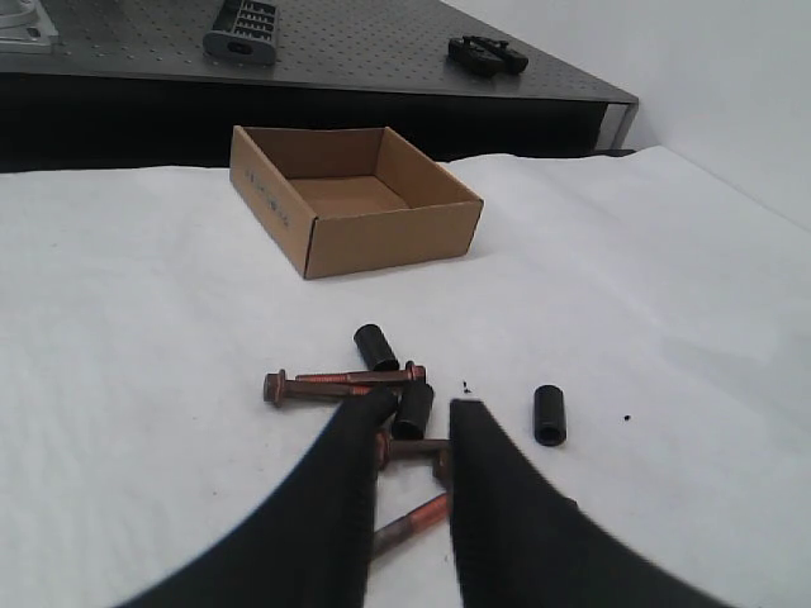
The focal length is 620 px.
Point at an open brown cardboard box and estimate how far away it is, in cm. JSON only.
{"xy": [394, 234], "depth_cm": 45.1}
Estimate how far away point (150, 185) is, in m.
0.489
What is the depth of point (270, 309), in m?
0.397
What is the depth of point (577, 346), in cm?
43.9
